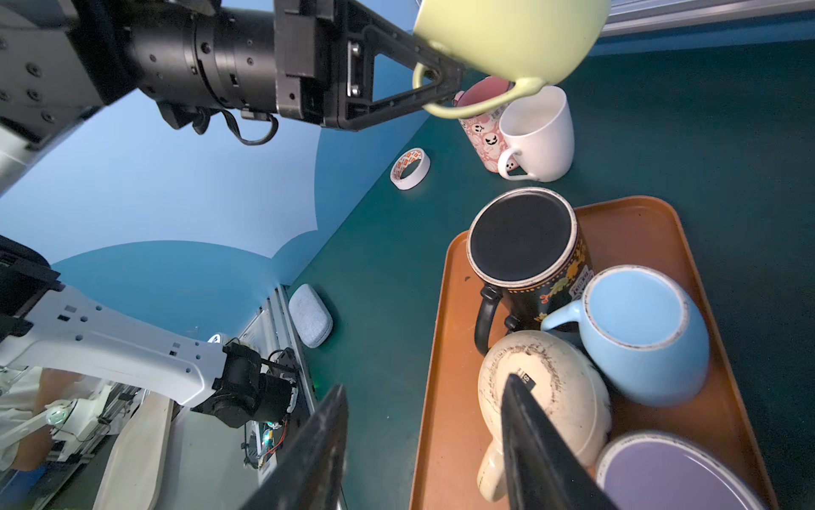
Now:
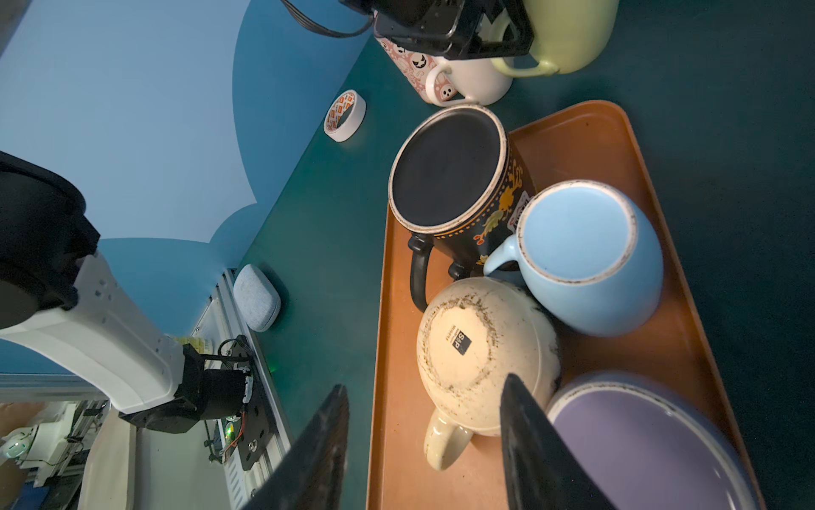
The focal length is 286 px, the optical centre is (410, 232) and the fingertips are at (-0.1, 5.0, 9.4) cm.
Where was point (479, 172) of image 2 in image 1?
[552, 245]
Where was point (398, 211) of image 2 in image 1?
[475, 263]
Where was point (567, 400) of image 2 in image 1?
[619, 448]
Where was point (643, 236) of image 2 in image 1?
[693, 320]
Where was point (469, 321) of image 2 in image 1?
[534, 366]
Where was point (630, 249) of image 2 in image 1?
[682, 328]
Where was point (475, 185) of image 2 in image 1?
[547, 254]
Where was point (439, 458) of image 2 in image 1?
[493, 488]
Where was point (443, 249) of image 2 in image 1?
[506, 302]
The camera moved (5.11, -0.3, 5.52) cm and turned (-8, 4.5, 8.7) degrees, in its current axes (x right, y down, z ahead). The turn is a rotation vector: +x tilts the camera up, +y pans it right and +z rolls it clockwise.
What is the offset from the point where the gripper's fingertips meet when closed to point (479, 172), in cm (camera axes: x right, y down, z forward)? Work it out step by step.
In image 1: (552, 245)
Lens distortion: small
Corrected for the turn = (552, 245) rotated by (8, -4.5, -8.7) degrees = (523, 186)
Shift in x = 523 - 479 = 44 px
Pixels from centre = 523 - 410 = 113 px
Depth = (focal length * move right - pixels from centre * move ahead) / shift = (286 * 5.11 - 113 * 5.52) / 44 = (1461.46 - 623.76) / 44 = 837.7 / 44 = 19.0 cm
Right of the camera: about 4.6 cm
Down from the camera: about -3.7 cm
From the fingertips = (right, down, depth) - fingertips = (4.6, -3.7, 19.0) - (-0.1, 5.0, 9.4) = (4.7, -8.7, 9.6) cm
Would closing now pinch that exact spot? no
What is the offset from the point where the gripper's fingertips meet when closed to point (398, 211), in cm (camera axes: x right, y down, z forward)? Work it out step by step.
In image 1: (475, 263)
Lens distortion: small
Corrected for the turn = (475, 263) rotated by (8, -4.5, -8.7) degrees = (452, 215)
Shift in x = 452 - 398 = 54 px
Pixels from centre = 452 - 410 = 42 px
Depth = (focal length * move right - pixels from centre * move ahead) / shift = (286 * 5.11 - 42 * 5.52) / 54 = (1461.46 - 231.84) / 54 = 1229.62 / 54 = 22.8 cm
Right of the camera = (x - centre x) * depth / focal length = (398 - 410) * 22.8 / 286 = -1.0 cm
Down from the camera = (y - centre y) * depth / focal length = (211 - 232) * 22.8 / 286 = -1.7 cm
From the fingertips = (right, down, depth) - fingertips = (-1.0, -1.7, 22.8) - (-0.1, 5.0, 9.4) = (-0.9, -6.7, 13.4) cm
Would closing now pinch that exact spot? no
